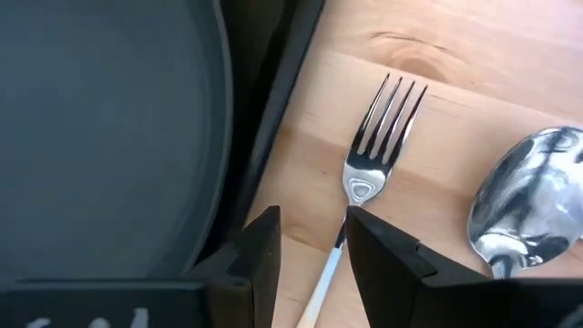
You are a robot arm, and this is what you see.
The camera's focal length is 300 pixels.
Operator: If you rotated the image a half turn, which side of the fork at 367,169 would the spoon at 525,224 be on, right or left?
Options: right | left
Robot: left
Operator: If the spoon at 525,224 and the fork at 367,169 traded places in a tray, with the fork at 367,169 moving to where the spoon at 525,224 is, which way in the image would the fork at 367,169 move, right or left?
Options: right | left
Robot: right
